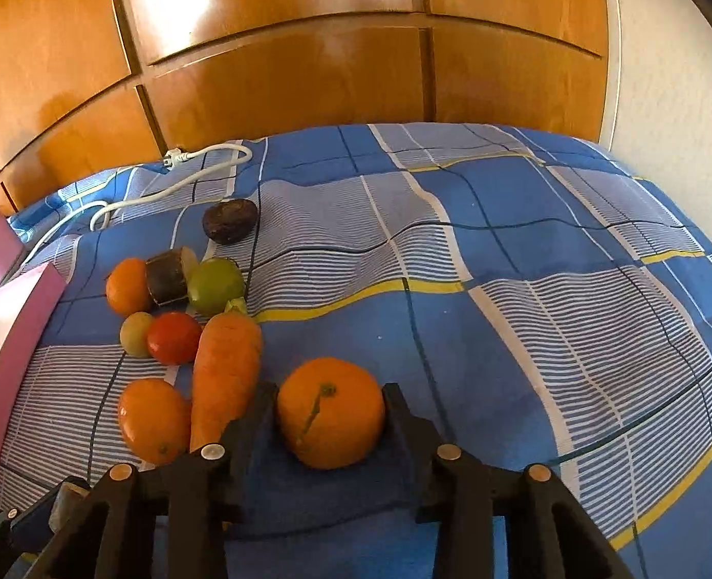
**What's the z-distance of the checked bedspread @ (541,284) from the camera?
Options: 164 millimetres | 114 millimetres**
164 millimetres

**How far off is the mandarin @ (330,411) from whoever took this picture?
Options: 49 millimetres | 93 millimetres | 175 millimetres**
93 millimetres

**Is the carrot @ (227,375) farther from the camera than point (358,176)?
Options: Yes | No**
No

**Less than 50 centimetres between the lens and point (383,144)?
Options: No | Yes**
Yes

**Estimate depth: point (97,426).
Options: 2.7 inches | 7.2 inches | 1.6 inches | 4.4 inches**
4.4 inches

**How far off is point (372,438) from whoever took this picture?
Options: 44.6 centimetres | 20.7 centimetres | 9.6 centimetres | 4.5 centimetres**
9.6 centimetres

